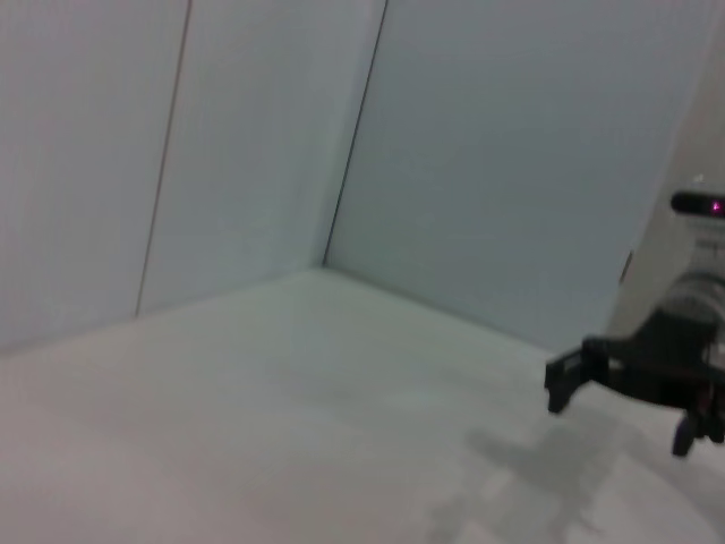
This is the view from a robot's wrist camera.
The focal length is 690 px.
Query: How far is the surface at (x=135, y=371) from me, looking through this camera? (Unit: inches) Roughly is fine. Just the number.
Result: 22
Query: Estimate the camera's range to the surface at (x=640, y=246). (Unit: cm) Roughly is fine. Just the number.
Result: 85
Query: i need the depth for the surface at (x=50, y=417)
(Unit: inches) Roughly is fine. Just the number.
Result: 18
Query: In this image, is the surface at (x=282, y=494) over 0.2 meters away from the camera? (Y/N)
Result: Y.
